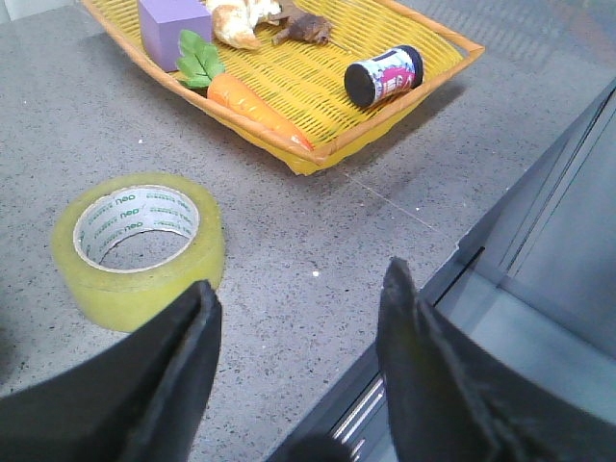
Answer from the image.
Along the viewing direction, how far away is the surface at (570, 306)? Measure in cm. About 111.5 cm
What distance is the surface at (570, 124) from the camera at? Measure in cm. About 53.3 cm
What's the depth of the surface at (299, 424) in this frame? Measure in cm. About 28.8 cm
